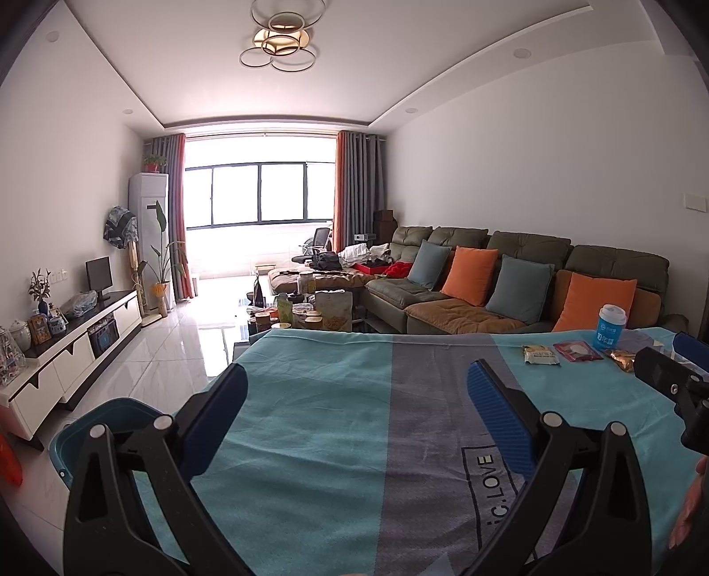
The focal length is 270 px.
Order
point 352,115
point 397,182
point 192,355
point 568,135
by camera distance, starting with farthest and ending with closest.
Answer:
point 397,182 > point 352,115 > point 192,355 > point 568,135

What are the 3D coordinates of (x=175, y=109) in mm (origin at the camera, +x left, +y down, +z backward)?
(2040, -1951, -2035)

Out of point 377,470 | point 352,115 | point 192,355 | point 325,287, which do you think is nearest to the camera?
point 377,470

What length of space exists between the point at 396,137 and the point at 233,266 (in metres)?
3.146

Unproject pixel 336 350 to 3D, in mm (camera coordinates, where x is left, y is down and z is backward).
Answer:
(32, 95, -389)

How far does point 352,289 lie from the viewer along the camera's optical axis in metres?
2.433

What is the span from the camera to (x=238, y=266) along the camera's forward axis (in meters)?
4.068

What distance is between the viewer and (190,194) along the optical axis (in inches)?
138.50

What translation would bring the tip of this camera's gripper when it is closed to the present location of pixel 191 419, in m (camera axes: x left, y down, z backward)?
(0.051, 0.007, 0.066)

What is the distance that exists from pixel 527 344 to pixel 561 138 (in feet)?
5.647

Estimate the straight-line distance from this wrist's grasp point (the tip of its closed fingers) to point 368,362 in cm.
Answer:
23.8

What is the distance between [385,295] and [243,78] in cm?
235.8

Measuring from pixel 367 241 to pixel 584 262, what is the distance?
271.4cm

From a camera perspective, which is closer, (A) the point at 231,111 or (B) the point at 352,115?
(A) the point at 231,111

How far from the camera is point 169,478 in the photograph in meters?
0.039

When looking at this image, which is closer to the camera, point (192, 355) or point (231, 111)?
point (192, 355)

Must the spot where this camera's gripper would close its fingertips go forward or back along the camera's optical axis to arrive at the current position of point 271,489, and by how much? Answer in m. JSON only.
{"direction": "forward", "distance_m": 0.022}

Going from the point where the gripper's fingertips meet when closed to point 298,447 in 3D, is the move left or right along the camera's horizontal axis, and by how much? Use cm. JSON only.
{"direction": "left", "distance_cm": 5.2}

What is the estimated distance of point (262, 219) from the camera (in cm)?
405.1

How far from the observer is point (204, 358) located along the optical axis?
5.734 feet

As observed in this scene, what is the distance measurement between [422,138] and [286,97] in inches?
63.79

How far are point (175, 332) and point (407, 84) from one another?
329.5 centimetres

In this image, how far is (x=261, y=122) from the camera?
279.9cm

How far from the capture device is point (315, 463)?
187mm

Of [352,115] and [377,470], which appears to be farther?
[352,115]

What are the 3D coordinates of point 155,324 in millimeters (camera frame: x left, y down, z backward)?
(2149, 419, -2272)

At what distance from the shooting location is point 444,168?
2516 millimetres
